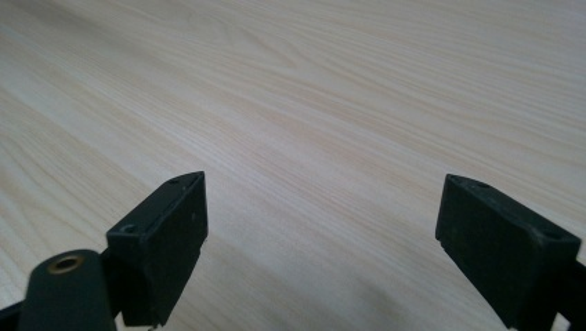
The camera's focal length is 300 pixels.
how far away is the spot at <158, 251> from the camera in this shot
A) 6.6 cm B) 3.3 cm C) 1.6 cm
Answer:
A
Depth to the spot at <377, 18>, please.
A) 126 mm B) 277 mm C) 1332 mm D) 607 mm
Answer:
B
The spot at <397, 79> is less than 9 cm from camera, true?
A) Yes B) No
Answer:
B
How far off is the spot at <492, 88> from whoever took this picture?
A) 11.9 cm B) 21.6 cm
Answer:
B
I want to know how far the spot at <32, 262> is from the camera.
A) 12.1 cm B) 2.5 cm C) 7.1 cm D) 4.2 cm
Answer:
A
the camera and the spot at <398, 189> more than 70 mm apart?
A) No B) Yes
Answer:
B
